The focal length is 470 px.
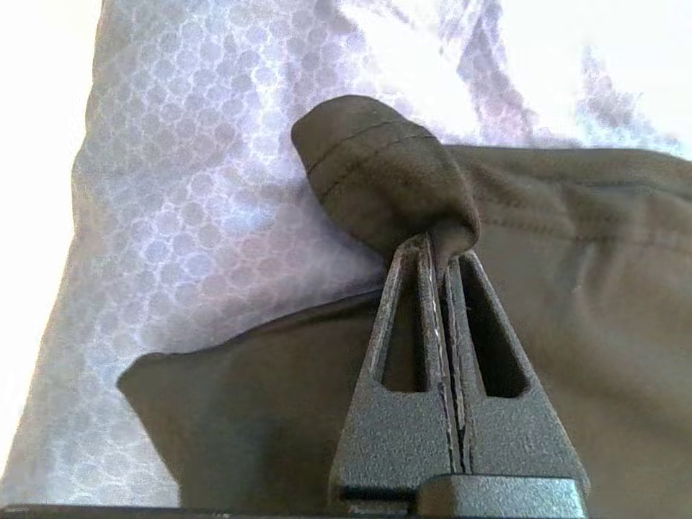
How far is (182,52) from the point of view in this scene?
153 mm

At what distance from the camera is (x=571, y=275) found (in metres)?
0.16

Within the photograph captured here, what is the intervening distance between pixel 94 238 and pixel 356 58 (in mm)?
99

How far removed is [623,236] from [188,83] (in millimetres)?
157

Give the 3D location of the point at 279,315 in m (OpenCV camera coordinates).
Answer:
(-0.019, 0.016, 0.140)

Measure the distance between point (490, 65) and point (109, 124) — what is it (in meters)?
0.13

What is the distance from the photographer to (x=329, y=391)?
0.13 metres

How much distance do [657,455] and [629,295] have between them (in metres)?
0.06

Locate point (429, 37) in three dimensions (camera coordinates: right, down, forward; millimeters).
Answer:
(29, -77, 160)

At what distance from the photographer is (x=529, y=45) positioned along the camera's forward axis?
0.17 metres

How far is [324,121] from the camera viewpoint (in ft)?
0.44

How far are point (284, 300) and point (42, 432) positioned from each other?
78mm

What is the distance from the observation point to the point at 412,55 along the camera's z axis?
0.16m

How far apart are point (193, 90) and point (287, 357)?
8.7cm

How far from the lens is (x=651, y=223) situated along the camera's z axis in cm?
16.5

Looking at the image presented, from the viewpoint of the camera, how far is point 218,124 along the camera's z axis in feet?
0.49

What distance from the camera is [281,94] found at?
0.491 ft

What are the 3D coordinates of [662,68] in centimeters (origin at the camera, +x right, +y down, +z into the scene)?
(13.1, -8.0, 18.2)
